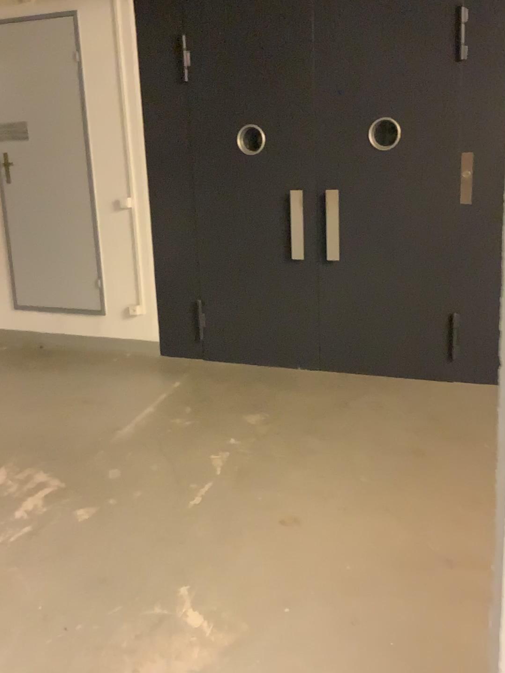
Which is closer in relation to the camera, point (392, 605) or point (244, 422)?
point (392, 605)

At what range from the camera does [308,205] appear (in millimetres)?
4819

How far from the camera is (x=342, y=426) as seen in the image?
4.13 meters

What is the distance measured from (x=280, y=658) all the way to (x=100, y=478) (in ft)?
5.03

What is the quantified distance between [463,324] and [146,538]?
2.51 metres

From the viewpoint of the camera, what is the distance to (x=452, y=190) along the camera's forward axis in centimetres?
446

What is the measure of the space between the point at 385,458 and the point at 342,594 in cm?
118

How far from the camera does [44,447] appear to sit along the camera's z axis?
13.1ft

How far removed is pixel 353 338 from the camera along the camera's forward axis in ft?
16.2

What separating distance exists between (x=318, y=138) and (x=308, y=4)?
797 millimetres

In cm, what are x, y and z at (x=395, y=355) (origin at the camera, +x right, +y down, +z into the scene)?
(93, 12, 485)

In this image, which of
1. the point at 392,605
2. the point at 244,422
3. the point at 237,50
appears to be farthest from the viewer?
the point at 237,50

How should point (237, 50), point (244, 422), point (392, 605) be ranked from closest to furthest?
point (392, 605) < point (244, 422) < point (237, 50)

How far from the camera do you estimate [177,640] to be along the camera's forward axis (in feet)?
7.94

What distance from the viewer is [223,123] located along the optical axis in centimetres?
490

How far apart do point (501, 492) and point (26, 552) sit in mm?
2543

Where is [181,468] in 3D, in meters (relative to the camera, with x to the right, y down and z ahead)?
(-0.34, 0.64, 3.68)

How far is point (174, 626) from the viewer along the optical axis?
2487 mm

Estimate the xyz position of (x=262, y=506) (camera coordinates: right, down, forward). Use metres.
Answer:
(0.04, 0.73, 3.27)

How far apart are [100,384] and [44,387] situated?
14.2 inches

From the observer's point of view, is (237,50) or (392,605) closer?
(392,605)

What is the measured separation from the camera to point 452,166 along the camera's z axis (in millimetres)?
4424
